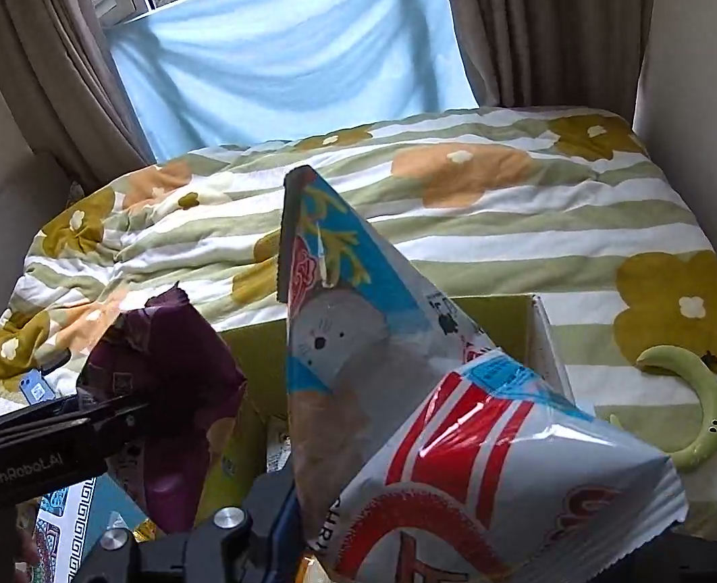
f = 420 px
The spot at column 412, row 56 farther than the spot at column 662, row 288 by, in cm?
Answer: 66.6cm farther.
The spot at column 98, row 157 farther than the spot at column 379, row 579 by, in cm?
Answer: 121.4cm farther.
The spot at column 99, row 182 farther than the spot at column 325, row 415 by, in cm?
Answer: 128.2cm farther.
